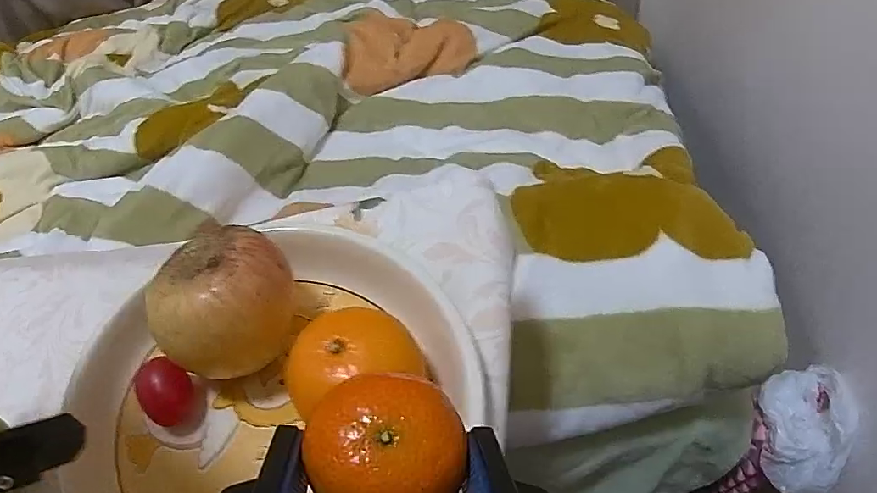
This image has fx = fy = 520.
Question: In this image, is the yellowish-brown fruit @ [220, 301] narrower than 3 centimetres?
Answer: nope

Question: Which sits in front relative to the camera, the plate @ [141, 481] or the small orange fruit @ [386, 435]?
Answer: the small orange fruit

